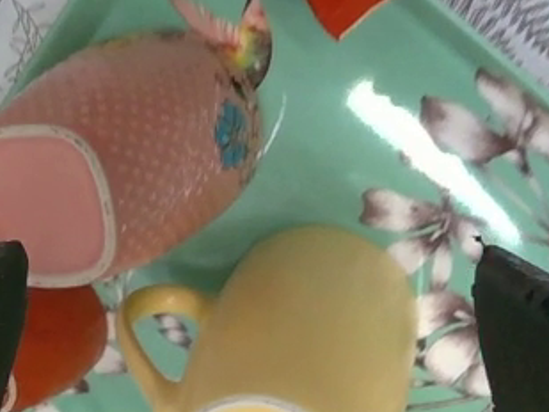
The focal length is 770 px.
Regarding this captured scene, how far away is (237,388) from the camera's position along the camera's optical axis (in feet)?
0.74

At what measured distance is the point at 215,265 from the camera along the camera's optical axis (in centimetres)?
32.8

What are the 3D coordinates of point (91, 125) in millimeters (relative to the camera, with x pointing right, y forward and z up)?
(-52, 214, 23)

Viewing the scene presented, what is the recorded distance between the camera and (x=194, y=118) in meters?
0.25

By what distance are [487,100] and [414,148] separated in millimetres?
32

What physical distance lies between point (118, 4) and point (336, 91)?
0.307ft

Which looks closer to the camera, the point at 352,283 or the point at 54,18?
the point at 352,283

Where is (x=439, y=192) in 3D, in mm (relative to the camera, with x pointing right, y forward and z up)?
(63, 295, 5)

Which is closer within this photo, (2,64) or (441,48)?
(441,48)

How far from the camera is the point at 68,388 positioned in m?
0.34

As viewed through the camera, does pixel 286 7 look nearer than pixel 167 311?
Yes

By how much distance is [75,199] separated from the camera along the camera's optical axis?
21.4cm

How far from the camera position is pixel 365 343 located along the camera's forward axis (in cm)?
25.5

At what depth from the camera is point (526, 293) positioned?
0.12 metres

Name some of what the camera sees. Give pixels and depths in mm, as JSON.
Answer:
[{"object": "dotted pink jug", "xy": [139, 153], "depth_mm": 221}, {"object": "glossy green tray", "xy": [334, 144], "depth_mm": 298}, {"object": "smooth yellow cup", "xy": [299, 384], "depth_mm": 227}]

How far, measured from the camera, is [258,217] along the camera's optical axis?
1.037ft

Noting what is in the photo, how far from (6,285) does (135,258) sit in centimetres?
9.5

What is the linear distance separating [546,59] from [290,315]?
12.9 centimetres
